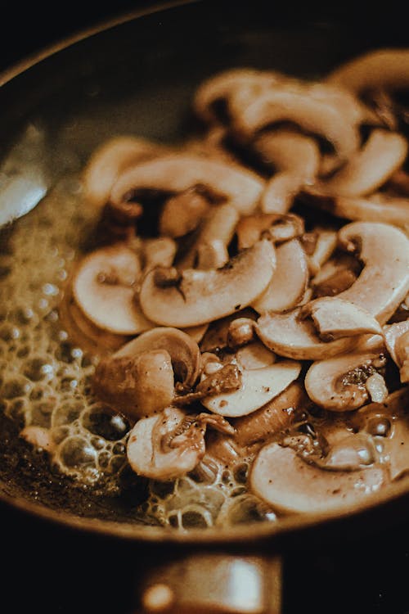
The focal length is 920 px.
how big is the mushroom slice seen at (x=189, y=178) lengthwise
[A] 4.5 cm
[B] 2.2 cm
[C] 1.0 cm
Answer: A
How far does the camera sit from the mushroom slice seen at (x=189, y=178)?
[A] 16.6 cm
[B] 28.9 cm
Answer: B
